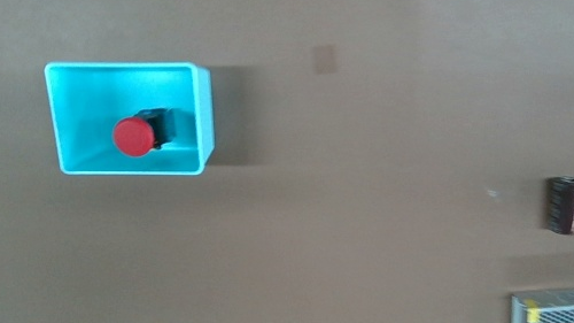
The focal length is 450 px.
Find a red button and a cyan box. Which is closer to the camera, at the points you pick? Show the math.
Red button: at (133, 137), depth ≈ 42.8 cm
Cyan box: at (93, 97), depth ≈ 48.7 cm
Compare the depths: 42.8 < 48.7
Closer to the camera: red button
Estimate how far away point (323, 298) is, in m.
0.557
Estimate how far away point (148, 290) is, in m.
0.557
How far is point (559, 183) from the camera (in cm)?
50.4
